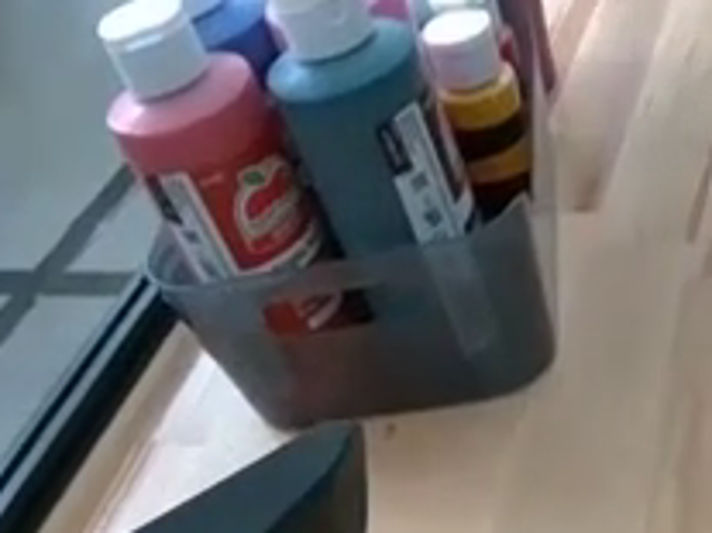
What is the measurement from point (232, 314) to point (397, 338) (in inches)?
2.29

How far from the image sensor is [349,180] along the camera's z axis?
368mm

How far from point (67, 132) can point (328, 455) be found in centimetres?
284.9

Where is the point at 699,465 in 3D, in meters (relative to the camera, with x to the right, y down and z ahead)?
(0.115, 0.067, 0.360)

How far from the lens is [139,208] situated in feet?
7.977

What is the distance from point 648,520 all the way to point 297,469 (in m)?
0.282

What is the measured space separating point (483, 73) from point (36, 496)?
0.241 m

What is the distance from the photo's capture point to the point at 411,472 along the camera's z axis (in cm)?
40.5

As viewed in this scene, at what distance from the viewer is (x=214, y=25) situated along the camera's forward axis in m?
0.404

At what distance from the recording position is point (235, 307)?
0.401m

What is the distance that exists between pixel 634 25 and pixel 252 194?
1.015ft

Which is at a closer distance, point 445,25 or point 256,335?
point 256,335

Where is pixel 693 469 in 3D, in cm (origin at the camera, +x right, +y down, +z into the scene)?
(11.3, 6.8, 36.0)

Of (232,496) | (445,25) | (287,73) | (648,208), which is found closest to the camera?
(232,496)

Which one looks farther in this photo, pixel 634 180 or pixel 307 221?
pixel 634 180

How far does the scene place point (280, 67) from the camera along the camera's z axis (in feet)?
1.204

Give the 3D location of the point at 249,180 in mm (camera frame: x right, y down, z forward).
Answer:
(-33, -28, 377)

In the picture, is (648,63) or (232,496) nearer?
(232,496)

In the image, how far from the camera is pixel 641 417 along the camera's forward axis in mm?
386

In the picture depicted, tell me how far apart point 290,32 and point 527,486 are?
17.0 cm

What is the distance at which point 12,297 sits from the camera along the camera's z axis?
2.323 m

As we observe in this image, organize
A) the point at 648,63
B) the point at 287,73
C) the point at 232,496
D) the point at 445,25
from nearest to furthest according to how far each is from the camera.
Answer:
the point at 232,496 < the point at 287,73 < the point at 445,25 < the point at 648,63

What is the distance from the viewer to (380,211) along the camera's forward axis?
0.375 m
